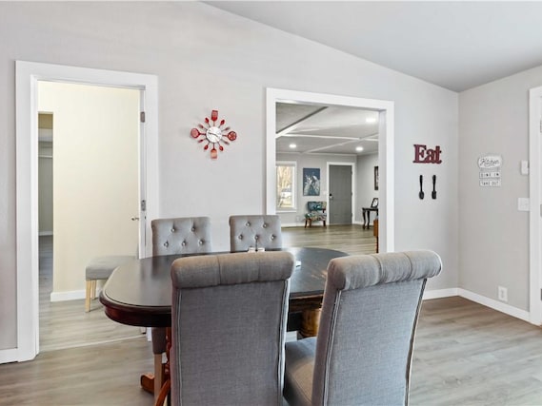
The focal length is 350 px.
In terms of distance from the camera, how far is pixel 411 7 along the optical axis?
2.58 meters

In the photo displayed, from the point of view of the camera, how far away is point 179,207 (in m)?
2.98

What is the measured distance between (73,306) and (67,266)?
498 millimetres

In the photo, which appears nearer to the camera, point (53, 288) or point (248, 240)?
point (248, 240)

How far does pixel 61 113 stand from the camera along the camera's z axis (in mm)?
3963

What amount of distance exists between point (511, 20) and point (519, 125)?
3.71 ft

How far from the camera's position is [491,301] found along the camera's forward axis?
3.57 metres

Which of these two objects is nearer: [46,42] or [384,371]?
[384,371]

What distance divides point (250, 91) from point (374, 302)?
2439 millimetres

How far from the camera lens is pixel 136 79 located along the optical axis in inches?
112

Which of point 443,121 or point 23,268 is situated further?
point 443,121

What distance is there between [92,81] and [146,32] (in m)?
0.59

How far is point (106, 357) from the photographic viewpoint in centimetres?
261

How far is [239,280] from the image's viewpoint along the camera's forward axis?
113cm

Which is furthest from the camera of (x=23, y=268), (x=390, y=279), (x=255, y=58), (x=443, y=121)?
(x=443, y=121)

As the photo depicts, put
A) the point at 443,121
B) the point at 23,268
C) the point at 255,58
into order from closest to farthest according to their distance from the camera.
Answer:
the point at 23,268 < the point at 255,58 < the point at 443,121

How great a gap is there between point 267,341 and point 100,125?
3.72 metres

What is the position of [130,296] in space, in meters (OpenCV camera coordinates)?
(-0.59, 0.39, 1.51)

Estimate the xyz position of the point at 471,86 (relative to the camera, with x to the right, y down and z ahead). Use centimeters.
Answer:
(215, -126, 373)

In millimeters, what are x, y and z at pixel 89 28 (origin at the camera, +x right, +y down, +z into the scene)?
(-1388, -1338, 2733)

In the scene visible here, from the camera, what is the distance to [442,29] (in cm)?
279

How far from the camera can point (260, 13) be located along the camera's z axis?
304cm

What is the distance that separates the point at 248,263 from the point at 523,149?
3.29m
